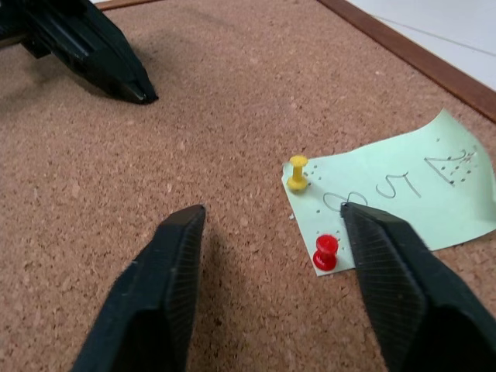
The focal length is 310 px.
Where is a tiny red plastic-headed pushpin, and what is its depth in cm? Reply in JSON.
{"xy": [325, 252], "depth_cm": 9.2}
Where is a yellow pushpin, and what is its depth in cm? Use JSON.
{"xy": [297, 171], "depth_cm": 11.3}
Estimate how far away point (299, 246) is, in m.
0.105
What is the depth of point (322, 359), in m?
0.083
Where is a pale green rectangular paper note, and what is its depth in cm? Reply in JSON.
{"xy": [402, 194], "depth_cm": 11.6}
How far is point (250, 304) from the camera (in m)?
0.094
